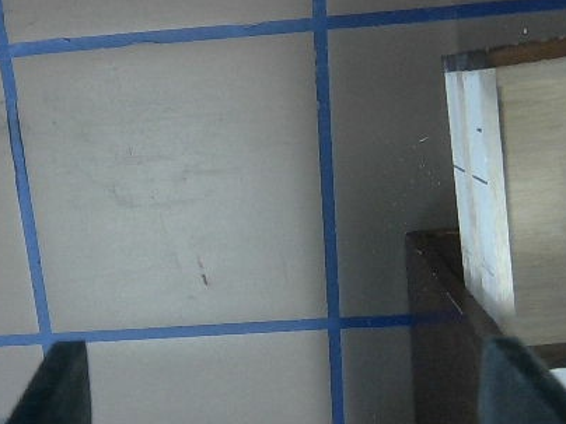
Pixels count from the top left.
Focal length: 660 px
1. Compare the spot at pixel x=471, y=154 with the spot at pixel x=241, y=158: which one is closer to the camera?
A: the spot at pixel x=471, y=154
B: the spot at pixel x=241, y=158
A
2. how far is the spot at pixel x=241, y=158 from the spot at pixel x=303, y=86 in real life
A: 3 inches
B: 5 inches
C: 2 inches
A
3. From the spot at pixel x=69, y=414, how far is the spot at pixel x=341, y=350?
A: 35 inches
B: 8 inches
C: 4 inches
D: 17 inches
D
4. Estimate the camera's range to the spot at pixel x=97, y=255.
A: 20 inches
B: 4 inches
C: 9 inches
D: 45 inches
A
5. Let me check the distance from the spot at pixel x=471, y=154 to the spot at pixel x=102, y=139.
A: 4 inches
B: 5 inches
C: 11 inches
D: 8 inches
C
